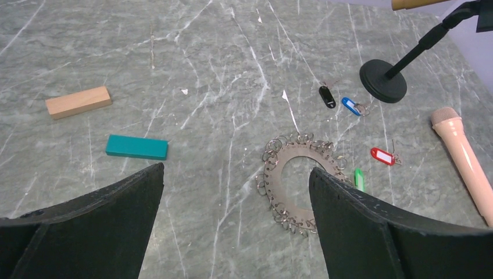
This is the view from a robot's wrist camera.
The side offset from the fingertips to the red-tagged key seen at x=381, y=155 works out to 25.1 centimeters right.
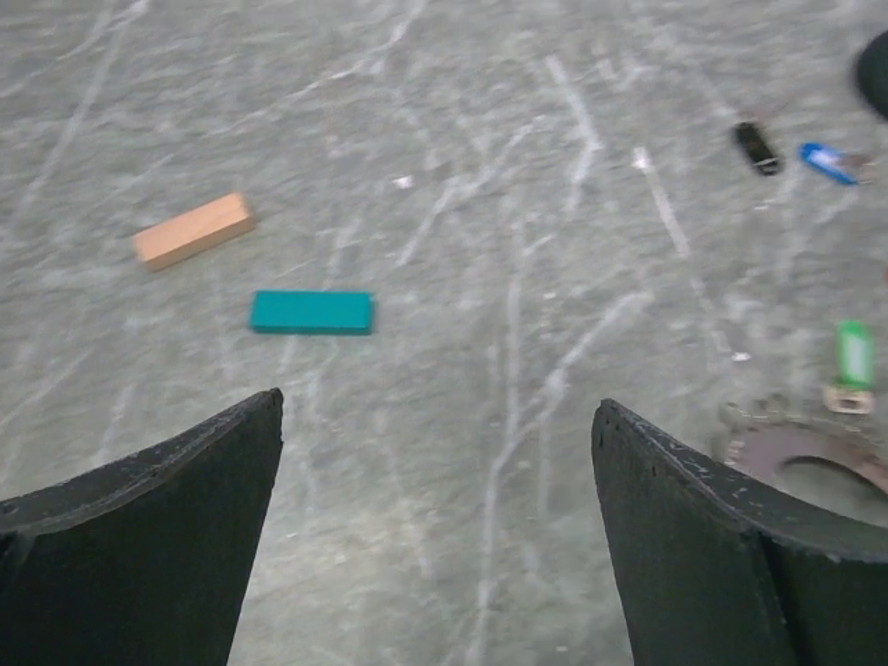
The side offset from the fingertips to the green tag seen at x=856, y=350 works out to 25.7 centimeters right.
